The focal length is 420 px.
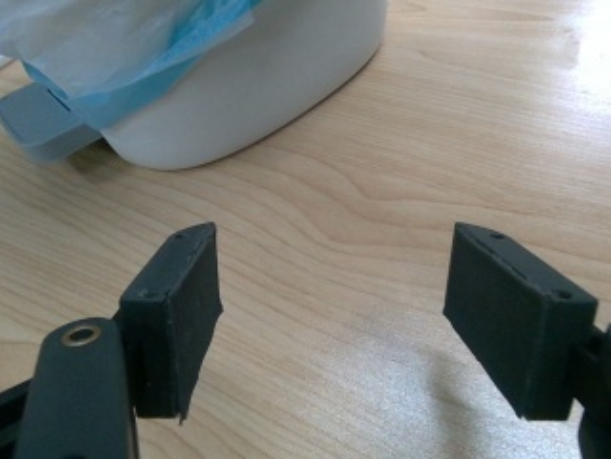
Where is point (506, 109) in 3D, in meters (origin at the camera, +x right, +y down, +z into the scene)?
(0.091, -0.054, 0.190)

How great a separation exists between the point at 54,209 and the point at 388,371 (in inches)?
6.70

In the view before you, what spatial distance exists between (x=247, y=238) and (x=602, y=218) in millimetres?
130

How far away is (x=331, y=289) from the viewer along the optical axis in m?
0.147

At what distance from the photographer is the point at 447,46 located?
22.8 cm

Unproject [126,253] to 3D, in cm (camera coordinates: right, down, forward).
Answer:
(-7.5, 1.0, 17.2)

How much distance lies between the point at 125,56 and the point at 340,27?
0.101 metres

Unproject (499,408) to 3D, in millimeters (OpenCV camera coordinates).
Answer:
(54, 49, 115)

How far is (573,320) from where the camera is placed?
0.220 feet

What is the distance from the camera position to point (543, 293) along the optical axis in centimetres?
6.8

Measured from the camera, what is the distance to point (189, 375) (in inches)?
2.98

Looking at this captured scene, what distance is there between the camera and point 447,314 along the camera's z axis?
0.099 m

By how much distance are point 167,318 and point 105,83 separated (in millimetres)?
117

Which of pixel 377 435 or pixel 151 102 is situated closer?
pixel 377 435

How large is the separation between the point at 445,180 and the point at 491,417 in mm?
91

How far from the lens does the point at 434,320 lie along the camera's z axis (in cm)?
13.4

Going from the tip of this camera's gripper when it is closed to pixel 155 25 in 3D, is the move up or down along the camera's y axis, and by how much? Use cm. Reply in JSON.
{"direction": "up", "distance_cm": 7.4}

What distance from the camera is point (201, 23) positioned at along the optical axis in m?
0.141

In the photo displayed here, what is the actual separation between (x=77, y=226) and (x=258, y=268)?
9.2cm

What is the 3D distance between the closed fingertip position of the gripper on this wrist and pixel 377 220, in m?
0.055

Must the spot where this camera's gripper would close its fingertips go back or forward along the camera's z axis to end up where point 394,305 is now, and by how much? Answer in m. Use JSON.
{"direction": "forward", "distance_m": 0.027}

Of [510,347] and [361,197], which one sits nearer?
[510,347]

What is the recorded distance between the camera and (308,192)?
17.8 centimetres

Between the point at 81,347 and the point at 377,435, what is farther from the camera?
the point at 377,435

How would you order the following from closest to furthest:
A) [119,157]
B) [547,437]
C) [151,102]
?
[547,437] → [151,102] → [119,157]

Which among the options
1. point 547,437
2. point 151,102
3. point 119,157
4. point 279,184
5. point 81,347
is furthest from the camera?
point 119,157

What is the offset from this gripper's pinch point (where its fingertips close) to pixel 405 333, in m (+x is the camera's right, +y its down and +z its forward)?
(0.025, 0.027, 0.020)
